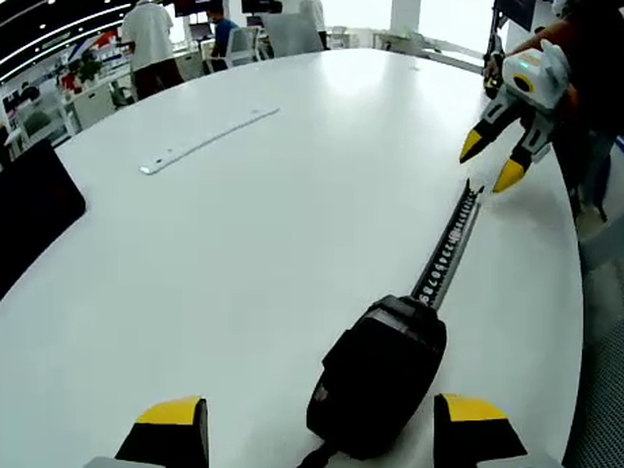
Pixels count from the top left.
How far into the scene is the case at column 379, row 375, counting from the camera in inches? Return JSON.
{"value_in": 4.3}

Please determine whether the surface at column 341, row 262 is closer to the camera than the surface at column 480, row 339. Return JSON.
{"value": false}

Tell me if the surface at column 156, row 371 is nearer to the camera than 5.6 inches. Return JSON.
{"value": false}

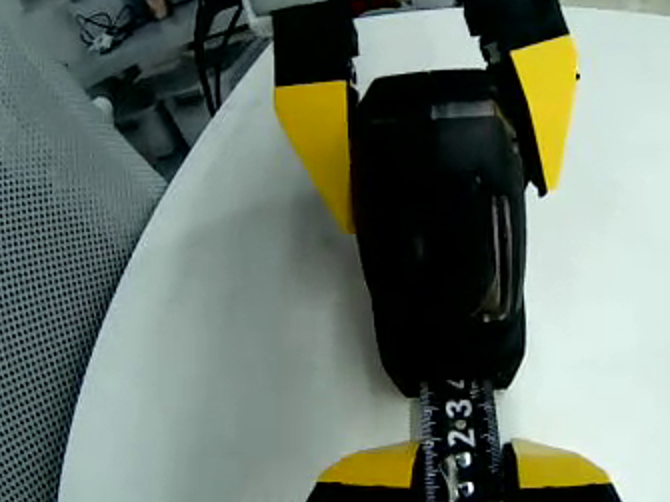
How far into the scene is the surface at column 217, row 397, counting from the camera in inches? Return JSON.
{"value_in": 6.2}

Please determine whether the surface at column 235, row 387 is closer to the camera than the surface at column 491, row 323. Return JSON.
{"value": false}

Tell me if the blade at column 457, row 423 is nearer to the camera than 7 inches. Return JSON.
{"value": true}

